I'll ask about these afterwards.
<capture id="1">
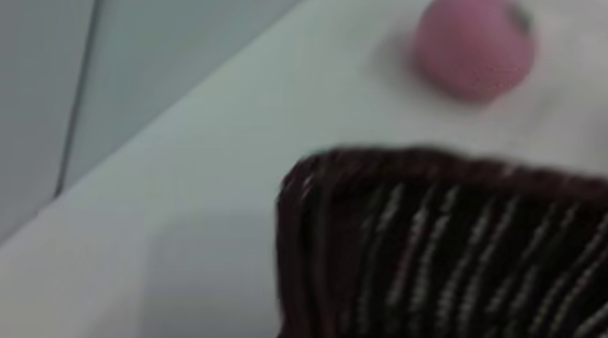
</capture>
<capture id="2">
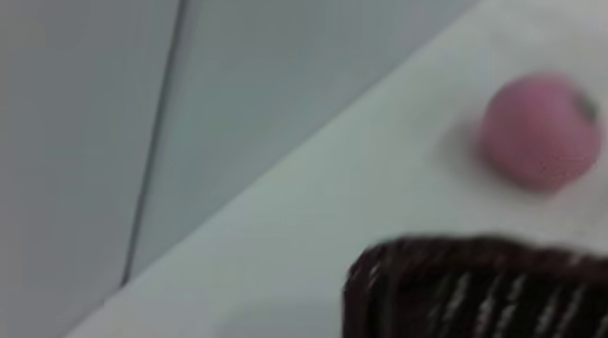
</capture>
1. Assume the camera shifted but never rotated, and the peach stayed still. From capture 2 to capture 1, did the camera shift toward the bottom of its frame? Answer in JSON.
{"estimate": "yes"}
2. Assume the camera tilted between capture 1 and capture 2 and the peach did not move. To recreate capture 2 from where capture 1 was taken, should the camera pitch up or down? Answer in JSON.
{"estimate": "up"}
